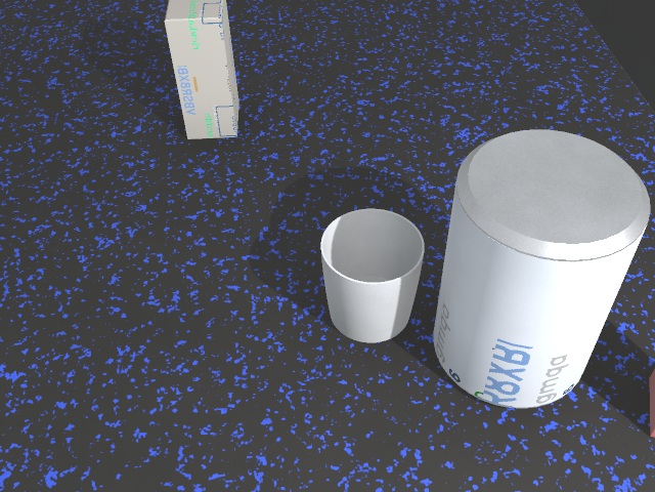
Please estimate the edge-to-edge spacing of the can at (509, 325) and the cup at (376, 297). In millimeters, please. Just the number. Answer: 10
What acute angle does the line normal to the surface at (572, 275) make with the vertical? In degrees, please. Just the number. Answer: 90
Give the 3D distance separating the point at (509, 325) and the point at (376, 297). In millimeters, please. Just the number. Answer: 66
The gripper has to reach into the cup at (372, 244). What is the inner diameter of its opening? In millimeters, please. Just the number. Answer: 47
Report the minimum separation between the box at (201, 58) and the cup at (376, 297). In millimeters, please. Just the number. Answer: 142
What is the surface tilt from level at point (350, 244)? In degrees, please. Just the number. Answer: 86
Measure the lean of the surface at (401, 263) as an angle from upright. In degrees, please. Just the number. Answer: 5
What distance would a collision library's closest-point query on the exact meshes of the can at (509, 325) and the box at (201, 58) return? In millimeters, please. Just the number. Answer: 188
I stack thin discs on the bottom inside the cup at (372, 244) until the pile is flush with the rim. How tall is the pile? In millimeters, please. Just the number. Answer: 46
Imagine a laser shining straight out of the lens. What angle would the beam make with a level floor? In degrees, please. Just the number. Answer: 47
